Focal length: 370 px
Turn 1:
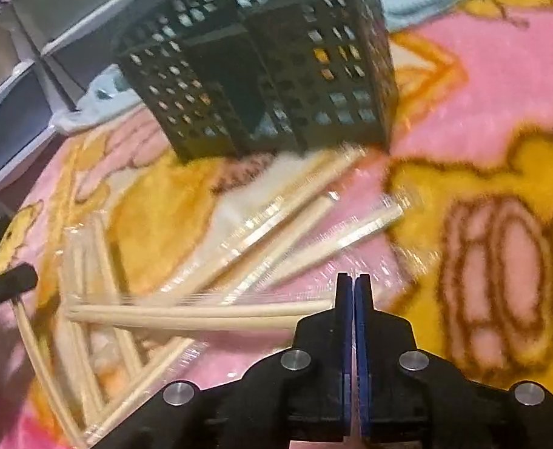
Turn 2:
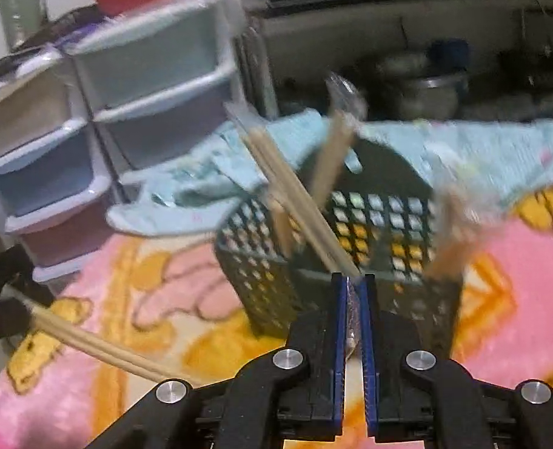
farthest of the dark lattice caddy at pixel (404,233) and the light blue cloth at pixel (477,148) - The light blue cloth
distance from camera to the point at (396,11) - 68.5 cm
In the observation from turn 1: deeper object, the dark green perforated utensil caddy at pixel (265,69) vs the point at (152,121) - The point at (152,121)
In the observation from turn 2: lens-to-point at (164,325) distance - 36.9 cm
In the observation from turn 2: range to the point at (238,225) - 29.2 cm
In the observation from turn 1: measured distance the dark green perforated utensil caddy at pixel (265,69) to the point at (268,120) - 5.1 cm
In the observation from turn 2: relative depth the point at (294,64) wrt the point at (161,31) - 41.3 cm
